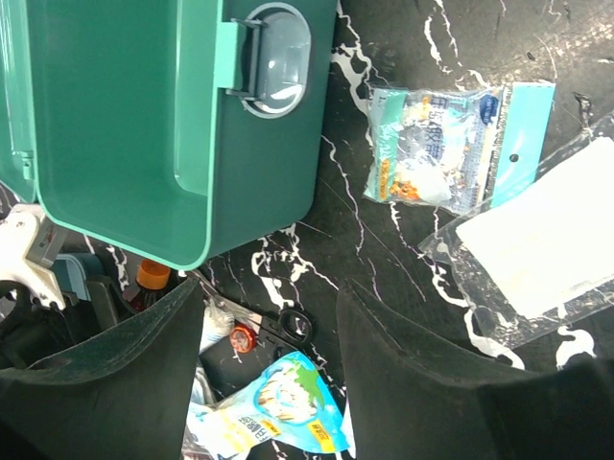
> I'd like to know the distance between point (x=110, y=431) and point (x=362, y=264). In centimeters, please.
around 25.3 cm
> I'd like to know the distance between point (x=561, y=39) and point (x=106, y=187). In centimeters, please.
around 30.4 cm
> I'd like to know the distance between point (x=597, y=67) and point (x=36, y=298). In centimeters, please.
around 37.8 cm
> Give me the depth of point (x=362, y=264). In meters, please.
around 0.306 m
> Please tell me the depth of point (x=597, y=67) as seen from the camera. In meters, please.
around 0.224 m
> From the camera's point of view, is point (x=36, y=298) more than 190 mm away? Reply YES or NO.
YES
